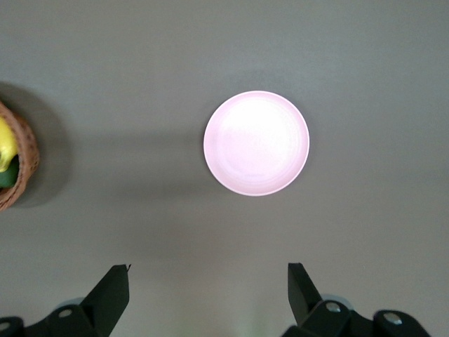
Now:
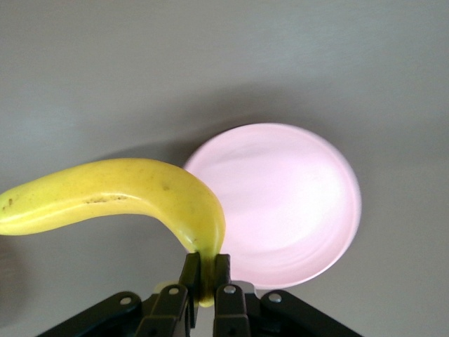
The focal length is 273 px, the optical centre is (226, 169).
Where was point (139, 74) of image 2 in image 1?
[201, 48]
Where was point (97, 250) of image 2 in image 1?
[135, 157]
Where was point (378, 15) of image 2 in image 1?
[334, 52]
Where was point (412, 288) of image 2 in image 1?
[328, 214]
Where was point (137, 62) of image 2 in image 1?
[202, 41]
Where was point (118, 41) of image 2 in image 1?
[195, 26]
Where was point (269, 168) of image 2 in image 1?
[263, 120]
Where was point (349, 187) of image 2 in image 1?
[305, 139]
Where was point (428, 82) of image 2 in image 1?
[352, 92]
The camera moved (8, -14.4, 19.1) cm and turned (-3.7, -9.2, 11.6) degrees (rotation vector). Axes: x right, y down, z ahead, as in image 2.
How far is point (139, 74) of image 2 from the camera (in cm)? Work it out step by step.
In image 1: (201, 48)
Lens distortion: small
Corrected for the turn = (201, 48) rotated by (3.7, 9.2, -11.6) degrees = (218, 31)
Parallax in x = 218 − 139 = 79 px
Pixels from centre = 218 − 226 = -8 px
Depth = (focal length × move right − pixels from centre × move ahead) ÷ parallax = (273 × 8 − (-8) × 19.1) ÷ 79 = (2184 − (-152.8)) ÷ 79 = 2336.8 ÷ 79 = 29.6 cm
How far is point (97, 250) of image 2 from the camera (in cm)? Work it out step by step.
In image 1: (135, 157)
Lens distortion: small
Corrected for the turn = (135, 157) rotated by (3.7, 9.2, -11.6) degrees = (179, 154)
Parallax in y = 154 − 250 = -96 px
Pixels from centre = 154 − 169 = -15 px
Depth = (focal length × move down − pixels from centre × move ahead) ÷ parallax = (273 × (-14.4) − (-15) × 19.1) ÷ (-96) = (-3931.2 − (-286.5)) ÷ (-96) = -3644.7 ÷ (-96) = 38.0 cm
